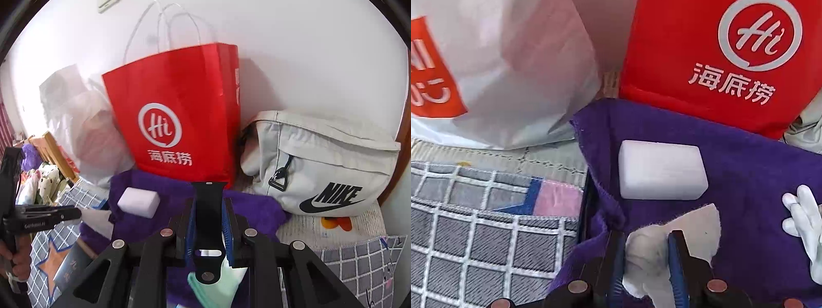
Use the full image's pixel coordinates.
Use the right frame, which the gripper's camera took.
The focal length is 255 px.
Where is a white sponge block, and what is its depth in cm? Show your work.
Pixel: (662, 170)
Opposite edges: (618, 170), (705, 170)
Size in pixels = 705 - 618 = 87 px
Real size: about 8.5 cm
Depth = focal length * real size / size in pixels = 255 * 8.5 / 87 = 24.9 cm
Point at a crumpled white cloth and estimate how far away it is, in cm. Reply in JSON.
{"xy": [691, 230], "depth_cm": 14.4}
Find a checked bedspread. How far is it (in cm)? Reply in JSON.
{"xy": [443, 238], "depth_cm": 17.3}
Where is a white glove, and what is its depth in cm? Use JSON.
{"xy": [813, 234], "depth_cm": 23.6}
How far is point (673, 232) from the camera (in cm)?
11.9
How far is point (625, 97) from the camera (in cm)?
27.1
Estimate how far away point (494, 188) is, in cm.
21.3
